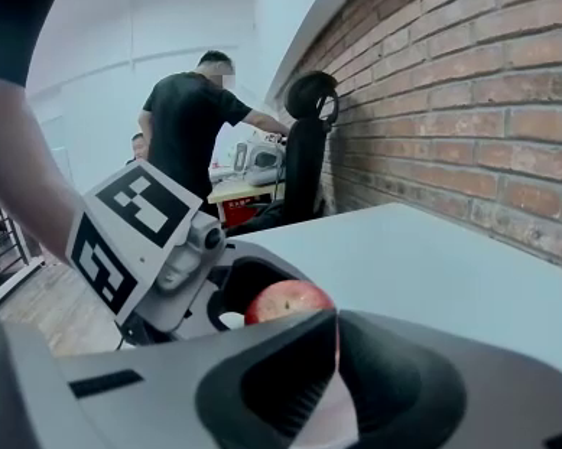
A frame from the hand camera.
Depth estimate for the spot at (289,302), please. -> That's 17.0 centimetres.
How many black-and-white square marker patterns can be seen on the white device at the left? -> Two black-and-white square marker patterns can be seen on it.
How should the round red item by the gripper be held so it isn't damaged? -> Close the gripper around it gently, using just enough force to keep it from slipping.
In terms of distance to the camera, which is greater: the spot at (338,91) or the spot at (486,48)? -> Farther: the spot at (338,91)
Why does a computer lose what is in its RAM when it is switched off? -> Ordinary RAM needs constant power to hold data, so its contents vanish when the power goes off.
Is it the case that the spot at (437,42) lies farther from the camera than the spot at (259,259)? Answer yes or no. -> Yes.
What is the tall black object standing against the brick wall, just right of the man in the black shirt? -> An office chair with a headrest
